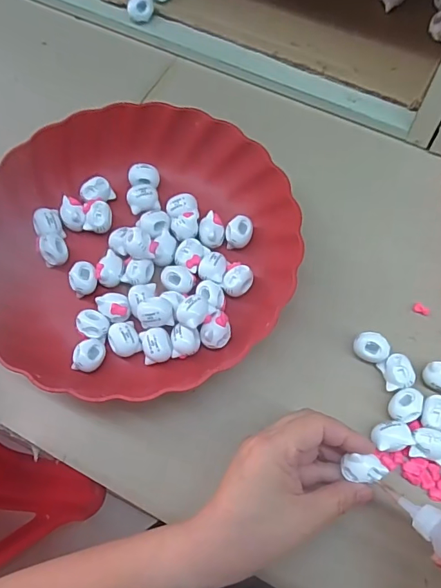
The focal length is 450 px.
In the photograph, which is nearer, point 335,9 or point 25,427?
point 25,427

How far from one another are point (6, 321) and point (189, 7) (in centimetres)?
37.3

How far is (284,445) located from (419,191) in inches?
10.93

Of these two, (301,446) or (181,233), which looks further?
(181,233)

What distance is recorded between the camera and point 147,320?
0.328m

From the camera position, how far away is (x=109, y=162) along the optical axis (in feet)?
1.356

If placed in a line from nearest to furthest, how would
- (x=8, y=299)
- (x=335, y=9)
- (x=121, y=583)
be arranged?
(x=121, y=583), (x=8, y=299), (x=335, y=9)

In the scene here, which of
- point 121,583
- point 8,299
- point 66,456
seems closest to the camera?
point 121,583

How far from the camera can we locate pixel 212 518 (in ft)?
0.789

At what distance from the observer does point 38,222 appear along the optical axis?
14.98 inches

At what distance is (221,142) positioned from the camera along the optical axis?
1.283 feet

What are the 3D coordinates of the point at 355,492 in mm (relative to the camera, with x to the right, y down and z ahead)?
(83, 122, 262)

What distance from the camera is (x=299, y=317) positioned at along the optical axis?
35.1cm

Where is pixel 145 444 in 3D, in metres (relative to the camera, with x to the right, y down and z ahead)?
(-0.053, 0.108, 0.309)

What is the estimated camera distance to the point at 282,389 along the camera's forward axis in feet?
1.105

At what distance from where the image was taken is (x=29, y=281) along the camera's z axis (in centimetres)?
36.4

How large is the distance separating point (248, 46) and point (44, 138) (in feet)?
0.734

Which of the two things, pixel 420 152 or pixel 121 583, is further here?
pixel 420 152

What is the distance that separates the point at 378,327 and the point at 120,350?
0.654ft

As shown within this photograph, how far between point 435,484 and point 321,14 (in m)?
0.456

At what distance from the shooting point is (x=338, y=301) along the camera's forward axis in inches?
14.40

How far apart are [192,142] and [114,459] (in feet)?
0.876

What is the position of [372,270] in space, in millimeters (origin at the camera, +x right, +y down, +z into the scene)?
(126, -18, 383)
